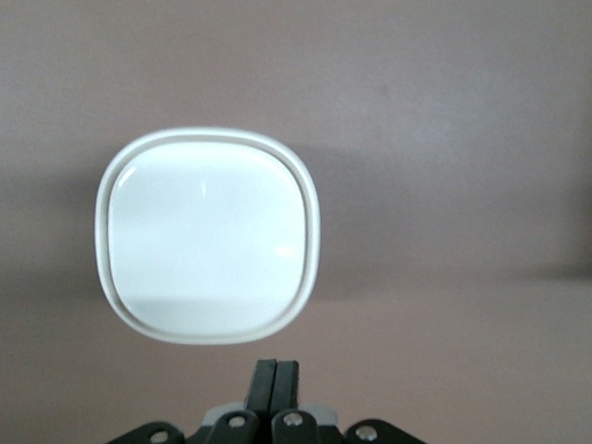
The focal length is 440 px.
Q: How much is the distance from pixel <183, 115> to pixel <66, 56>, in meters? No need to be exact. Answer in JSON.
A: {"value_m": 0.10}
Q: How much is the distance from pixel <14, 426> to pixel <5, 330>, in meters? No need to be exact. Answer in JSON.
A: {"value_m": 0.09}
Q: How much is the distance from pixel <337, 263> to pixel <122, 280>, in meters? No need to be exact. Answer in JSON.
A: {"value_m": 0.21}
